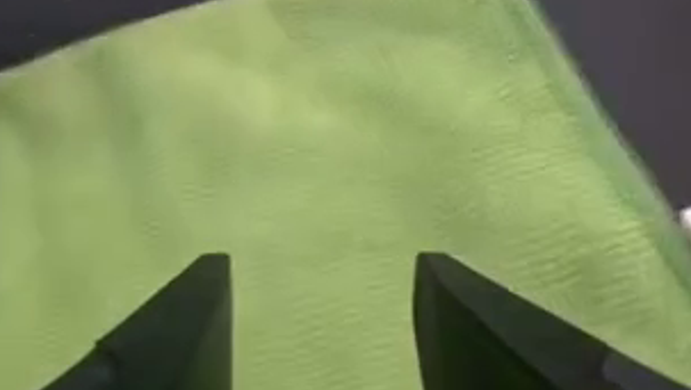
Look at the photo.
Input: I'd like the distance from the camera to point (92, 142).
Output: It's 7.1 inches away.
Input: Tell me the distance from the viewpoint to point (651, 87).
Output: About 7.5 inches.
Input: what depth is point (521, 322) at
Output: Looks like 3.4 inches.
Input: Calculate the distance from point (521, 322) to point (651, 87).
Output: Best guess: 4.9 inches.
